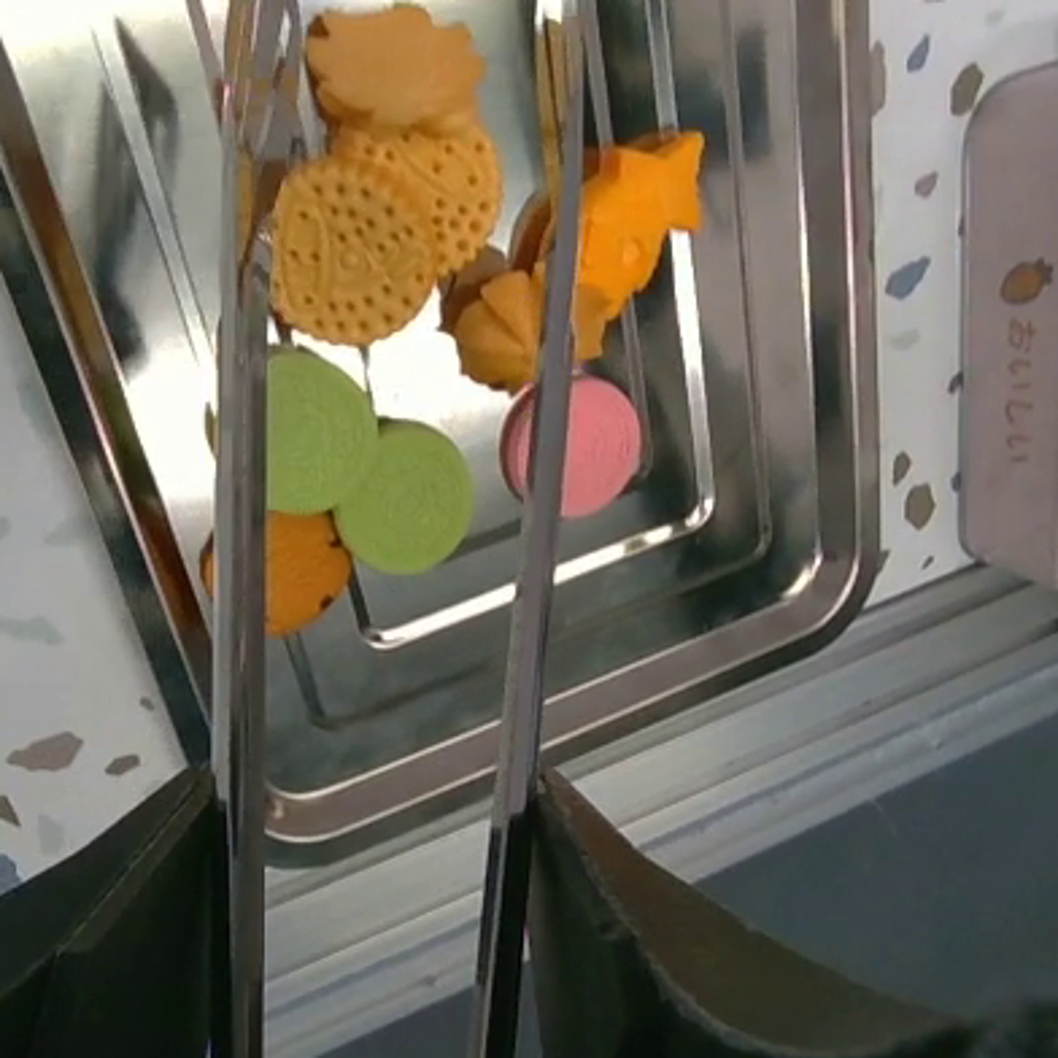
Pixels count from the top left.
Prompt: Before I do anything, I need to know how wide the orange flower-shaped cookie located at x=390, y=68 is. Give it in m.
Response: 0.031m

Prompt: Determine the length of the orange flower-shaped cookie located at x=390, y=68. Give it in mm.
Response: 43mm

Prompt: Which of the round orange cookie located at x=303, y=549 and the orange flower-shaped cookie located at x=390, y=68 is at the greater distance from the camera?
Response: The round orange cookie

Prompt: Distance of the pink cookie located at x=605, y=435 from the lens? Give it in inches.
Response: 13.0in

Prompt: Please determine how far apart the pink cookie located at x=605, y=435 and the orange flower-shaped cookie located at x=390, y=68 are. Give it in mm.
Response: 126mm

